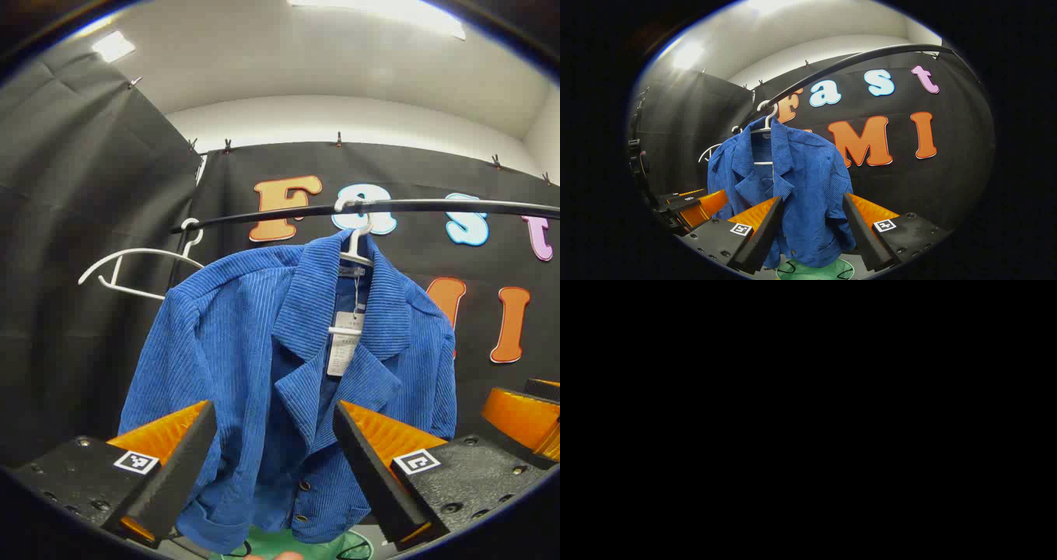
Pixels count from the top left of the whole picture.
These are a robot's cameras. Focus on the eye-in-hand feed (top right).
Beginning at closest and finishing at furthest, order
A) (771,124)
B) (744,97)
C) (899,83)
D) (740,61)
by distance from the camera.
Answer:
(771,124) < (899,83) < (744,97) < (740,61)

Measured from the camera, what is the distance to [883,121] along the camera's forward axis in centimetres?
63.5

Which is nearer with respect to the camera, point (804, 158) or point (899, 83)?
point (804, 158)

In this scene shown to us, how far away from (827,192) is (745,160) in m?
0.221

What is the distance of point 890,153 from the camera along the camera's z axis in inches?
23.90

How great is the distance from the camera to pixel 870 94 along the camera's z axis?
683 millimetres

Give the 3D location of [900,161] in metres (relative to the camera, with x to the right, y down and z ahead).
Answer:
(0.526, 0.122, 0.576)

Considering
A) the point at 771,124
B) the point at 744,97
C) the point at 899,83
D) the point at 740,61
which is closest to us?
the point at 771,124

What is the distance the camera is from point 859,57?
0.152m

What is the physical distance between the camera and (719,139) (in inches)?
32.42

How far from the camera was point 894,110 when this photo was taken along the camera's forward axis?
608 mm

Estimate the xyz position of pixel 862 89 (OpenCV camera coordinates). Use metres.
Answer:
(0.355, -0.408, 0.709)

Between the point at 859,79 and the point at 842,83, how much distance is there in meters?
0.135

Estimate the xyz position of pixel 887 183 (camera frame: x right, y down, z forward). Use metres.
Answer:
(0.462, 0.274, 0.598)

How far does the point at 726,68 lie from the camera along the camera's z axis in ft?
5.240

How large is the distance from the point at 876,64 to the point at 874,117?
52.8 cm

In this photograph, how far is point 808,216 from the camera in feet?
0.910

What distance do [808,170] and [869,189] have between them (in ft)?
1.810

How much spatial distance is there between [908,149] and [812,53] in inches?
66.58

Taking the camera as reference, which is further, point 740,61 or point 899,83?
point 740,61

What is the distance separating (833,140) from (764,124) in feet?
1.707

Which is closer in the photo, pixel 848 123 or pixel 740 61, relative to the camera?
pixel 848 123

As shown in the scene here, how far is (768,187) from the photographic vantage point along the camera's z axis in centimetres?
33.9
